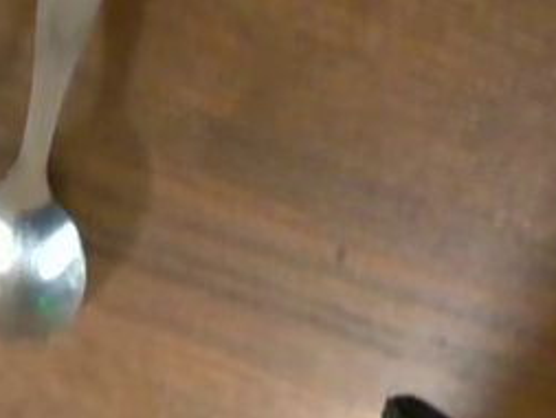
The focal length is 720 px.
How distant is point column 539, row 339 from the loose teaspoon at column 20, row 260?
1. 4.9 cm
2. 10.7 cm
2
how far away is point column 484, row 405 from the camera in this shot
1. 64.7 cm
2. 128.8 cm
3. 32.5 cm
4. 16.3 cm
4
what depth is the loose teaspoon at column 20, row 260 at
1. 13.6 cm
2. 22.8 cm
3. 38.3 cm
1
